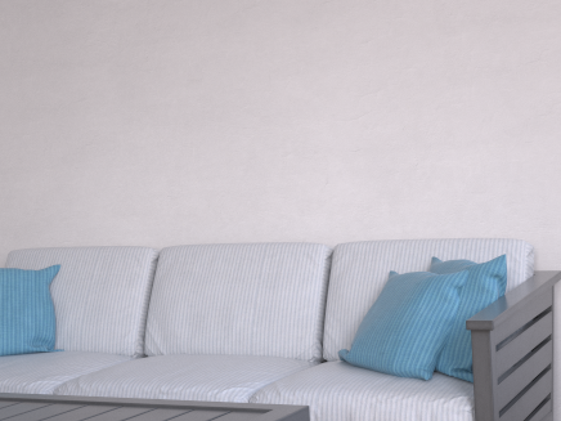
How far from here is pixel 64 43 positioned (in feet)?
14.5

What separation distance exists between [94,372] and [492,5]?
5.67ft

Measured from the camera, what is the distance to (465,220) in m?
3.74

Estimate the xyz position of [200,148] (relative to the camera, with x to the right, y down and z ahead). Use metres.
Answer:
(-0.29, -0.23, 4.18)

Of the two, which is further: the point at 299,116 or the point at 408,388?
the point at 299,116

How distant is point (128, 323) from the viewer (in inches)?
157

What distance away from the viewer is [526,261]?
3.46m

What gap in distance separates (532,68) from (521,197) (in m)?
0.42

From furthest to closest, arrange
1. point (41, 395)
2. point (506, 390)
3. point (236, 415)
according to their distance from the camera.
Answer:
point (506, 390)
point (41, 395)
point (236, 415)

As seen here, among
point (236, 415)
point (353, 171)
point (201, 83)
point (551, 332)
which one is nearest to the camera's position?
point (236, 415)

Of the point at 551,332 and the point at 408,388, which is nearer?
the point at 408,388

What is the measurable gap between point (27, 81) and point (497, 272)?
2.20 meters

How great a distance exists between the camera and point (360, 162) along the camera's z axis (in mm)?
3897

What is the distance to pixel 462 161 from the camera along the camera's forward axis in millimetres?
3736

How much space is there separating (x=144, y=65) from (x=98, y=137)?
0.34m

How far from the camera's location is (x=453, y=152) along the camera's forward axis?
3.75m

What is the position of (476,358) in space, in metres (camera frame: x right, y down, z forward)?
(0.50, 0.37, 2.90)

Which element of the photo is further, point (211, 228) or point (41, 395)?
point (211, 228)

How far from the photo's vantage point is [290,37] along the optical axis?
4001 mm

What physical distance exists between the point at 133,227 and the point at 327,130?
87 centimetres

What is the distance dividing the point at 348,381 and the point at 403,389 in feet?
0.59

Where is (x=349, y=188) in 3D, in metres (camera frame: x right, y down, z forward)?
(0.24, -0.08, 3.92)

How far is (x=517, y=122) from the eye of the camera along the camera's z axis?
12.0 feet
